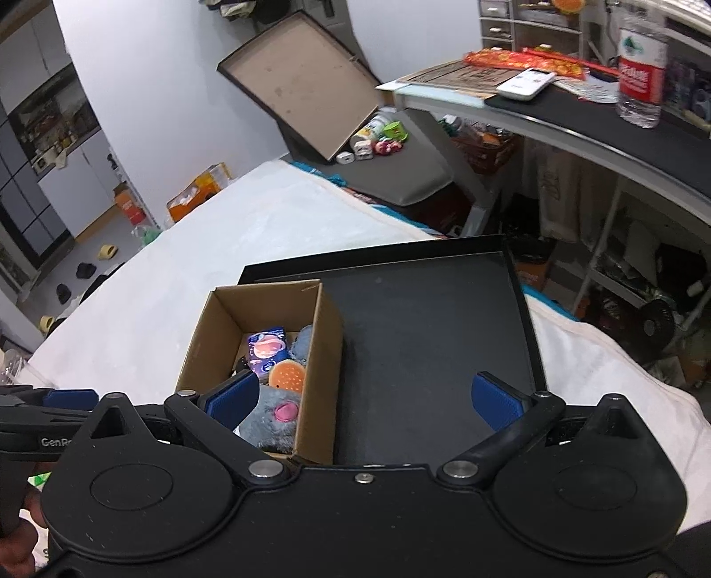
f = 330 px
For pixel (609, 94) versus pixel (121, 139), closer to the camera is pixel (609, 94).
In the real scene, pixel (108, 431) and pixel (249, 20) are separated by 1898 mm, point to point.
The estimated depth of pixel (146, 305) from the camera is 571 mm.
Going straight from pixel (121, 139) to pixel (609, 94) covers 1788 mm.
Depth comparison of pixel (309, 197) and pixel (251, 287): the farther is pixel (309, 197).
